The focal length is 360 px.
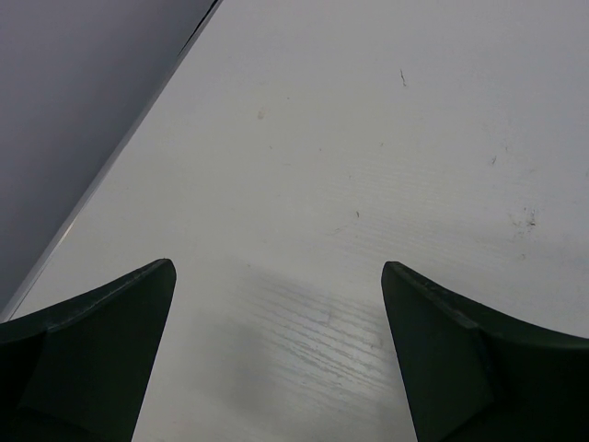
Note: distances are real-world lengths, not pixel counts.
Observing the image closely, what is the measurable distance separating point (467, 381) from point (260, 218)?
0.173 metres

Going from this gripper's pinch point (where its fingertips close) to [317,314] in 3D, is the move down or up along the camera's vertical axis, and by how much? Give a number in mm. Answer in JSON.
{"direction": "down", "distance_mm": 32}

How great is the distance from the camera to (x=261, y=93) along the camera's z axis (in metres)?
0.290

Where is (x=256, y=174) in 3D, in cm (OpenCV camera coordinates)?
(-2.4, -3.7, 25.5)

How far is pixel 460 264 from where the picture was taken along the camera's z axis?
19.9 cm

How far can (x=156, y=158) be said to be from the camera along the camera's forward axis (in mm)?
281

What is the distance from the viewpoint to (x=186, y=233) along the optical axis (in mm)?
244

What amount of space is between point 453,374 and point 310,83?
0.249 m

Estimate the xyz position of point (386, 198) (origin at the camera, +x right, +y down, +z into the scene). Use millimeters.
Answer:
(60, -18, 226)

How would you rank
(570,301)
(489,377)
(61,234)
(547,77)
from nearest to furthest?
(489,377) < (570,301) < (547,77) < (61,234)

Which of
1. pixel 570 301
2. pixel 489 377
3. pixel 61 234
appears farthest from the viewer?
pixel 61 234

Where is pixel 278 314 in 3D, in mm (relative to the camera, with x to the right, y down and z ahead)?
(-7, 50, 206)

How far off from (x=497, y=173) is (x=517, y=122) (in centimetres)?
4.4

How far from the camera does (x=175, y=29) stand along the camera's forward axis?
38.4 centimetres

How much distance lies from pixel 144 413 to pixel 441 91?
28.1 centimetres

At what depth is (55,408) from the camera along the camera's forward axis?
2.95 inches

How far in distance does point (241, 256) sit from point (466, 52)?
224 millimetres

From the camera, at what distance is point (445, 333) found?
0.297 feet

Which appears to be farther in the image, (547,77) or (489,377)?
(547,77)

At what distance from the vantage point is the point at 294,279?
0.702ft

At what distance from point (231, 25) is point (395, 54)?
0.163m

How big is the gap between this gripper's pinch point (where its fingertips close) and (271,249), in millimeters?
77

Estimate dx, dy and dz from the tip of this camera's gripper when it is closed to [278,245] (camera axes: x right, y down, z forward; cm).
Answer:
(-0.2, -0.5, 7.7)

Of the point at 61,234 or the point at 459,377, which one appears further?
the point at 61,234

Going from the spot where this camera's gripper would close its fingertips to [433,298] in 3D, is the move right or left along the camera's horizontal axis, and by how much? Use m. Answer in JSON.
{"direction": "right", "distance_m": 0.045}

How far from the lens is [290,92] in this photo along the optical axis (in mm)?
285
